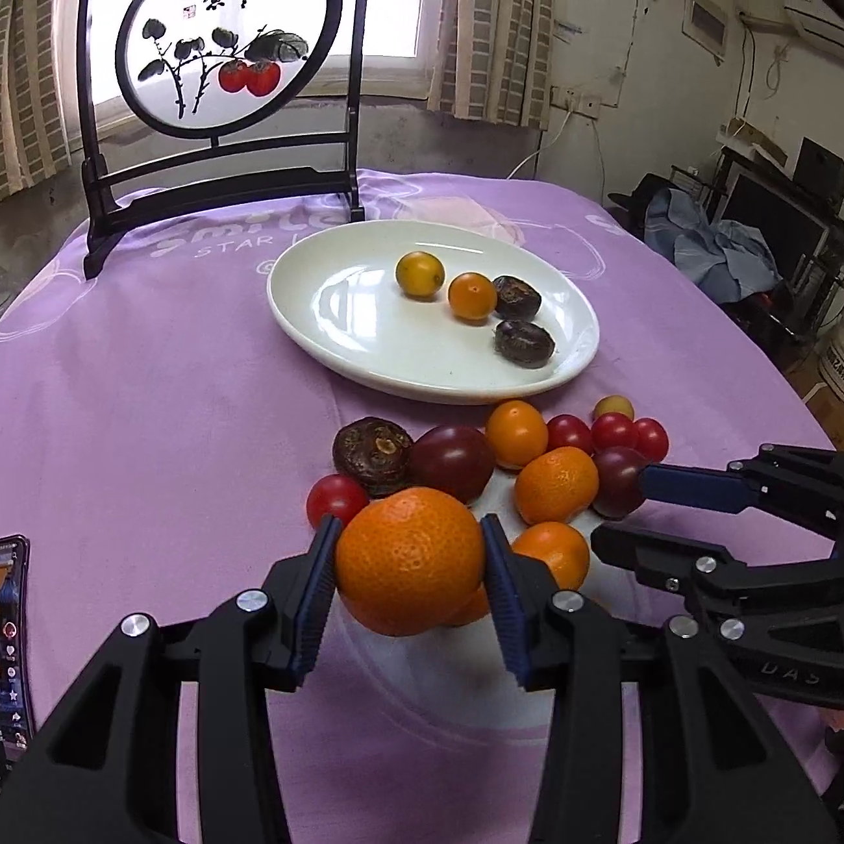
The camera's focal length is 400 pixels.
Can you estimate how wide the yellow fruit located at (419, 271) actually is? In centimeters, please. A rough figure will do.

Roughly 4 centimeters.

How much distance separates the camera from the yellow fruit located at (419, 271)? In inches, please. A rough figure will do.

I'd say 11 inches.

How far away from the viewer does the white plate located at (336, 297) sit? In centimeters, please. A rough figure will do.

About 30 centimeters.

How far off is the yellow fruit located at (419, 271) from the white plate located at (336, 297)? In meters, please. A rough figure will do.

Close to 0.07 meters.

